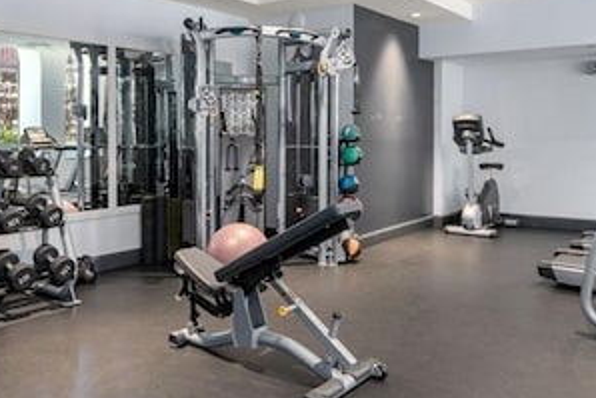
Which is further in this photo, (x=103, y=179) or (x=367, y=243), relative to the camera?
(x=367, y=243)

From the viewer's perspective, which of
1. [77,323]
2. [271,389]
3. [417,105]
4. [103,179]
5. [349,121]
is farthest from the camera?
[417,105]

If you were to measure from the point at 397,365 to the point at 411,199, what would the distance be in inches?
174

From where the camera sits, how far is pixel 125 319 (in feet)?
13.6

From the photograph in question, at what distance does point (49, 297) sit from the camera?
4542 millimetres

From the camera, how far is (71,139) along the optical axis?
523cm

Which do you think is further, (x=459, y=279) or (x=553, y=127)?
(x=553, y=127)

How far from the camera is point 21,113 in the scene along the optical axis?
4832 millimetres

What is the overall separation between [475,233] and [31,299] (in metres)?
5.33

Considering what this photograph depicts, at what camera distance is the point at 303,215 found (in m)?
6.10

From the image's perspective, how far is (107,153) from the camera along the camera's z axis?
544cm

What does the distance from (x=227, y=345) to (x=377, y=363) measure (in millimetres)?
865

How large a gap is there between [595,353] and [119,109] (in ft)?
14.1

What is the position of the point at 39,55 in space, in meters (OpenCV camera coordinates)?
(-2.28, -1.27, 4.90)

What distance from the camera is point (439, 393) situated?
312cm

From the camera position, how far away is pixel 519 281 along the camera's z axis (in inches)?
214

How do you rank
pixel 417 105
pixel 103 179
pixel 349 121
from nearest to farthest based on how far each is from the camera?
1. pixel 103 179
2. pixel 349 121
3. pixel 417 105

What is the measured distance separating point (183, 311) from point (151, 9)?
3.16 m

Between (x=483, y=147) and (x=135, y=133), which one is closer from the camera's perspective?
(x=135, y=133)

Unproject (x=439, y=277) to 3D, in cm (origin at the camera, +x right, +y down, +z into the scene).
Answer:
(126, 68, 552)

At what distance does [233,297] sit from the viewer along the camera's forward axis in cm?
332

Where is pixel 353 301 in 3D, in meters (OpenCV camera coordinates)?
(0.41, 0.77, 4.68)

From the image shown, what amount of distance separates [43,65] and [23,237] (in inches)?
59.1
